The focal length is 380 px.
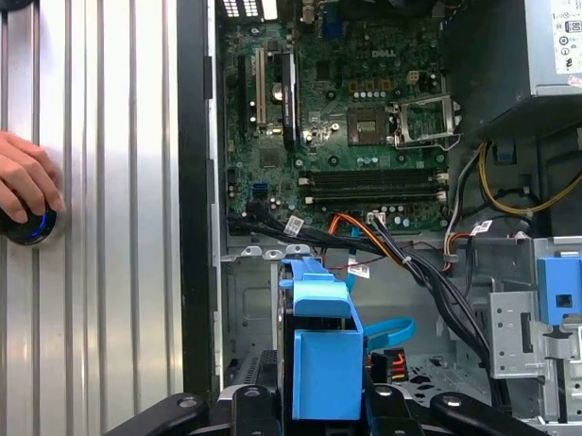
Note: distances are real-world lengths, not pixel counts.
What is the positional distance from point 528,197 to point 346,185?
0.21 meters

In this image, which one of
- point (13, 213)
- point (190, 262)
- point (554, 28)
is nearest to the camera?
point (190, 262)

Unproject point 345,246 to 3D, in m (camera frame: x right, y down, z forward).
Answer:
(0.051, 0.027, 0.357)

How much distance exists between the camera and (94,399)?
42.4cm

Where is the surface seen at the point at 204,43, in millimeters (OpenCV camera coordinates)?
(-63, -126, 271)

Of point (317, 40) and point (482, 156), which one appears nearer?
point (482, 156)

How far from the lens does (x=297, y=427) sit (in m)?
0.11

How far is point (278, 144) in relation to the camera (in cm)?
42.0

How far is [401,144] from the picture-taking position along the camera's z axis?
0.41m

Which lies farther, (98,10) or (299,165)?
(98,10)

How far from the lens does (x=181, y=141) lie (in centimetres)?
26.2

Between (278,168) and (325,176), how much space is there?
2.10 inches

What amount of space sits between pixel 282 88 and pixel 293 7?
0.380 ft

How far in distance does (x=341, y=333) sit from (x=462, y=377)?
0.33m

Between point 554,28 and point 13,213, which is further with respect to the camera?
point 13,213

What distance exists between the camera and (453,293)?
1.082 ft

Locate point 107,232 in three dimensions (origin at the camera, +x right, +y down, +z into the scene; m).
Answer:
(-0.216, 0.017, 0.437)

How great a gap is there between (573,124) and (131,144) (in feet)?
1.51

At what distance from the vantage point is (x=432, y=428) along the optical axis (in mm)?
104

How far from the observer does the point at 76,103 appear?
1.467 feet

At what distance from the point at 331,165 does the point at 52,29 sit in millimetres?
382

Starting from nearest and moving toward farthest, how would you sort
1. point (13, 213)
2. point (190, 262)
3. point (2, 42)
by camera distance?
point (190, 262), point (13, 213), point (2, 42)

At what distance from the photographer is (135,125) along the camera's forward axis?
0.45m
